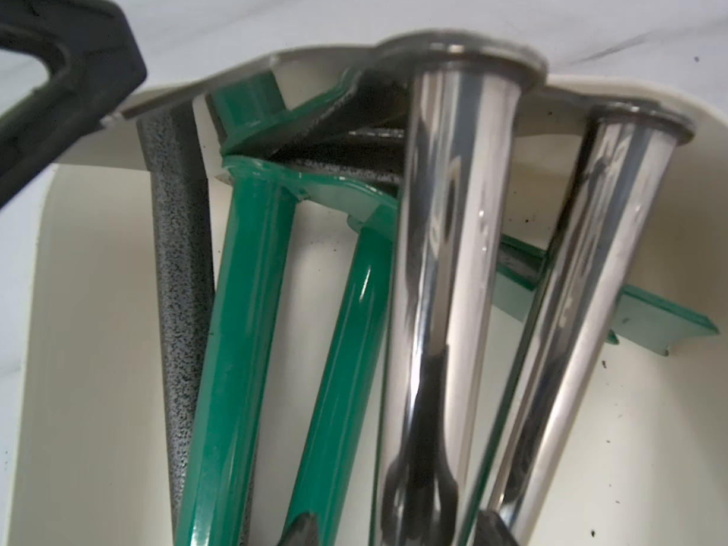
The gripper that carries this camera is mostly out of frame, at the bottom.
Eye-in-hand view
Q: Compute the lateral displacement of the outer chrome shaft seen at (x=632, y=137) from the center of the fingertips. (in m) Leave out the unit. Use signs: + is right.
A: +0.06
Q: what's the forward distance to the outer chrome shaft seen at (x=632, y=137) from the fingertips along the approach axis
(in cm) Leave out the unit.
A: 5
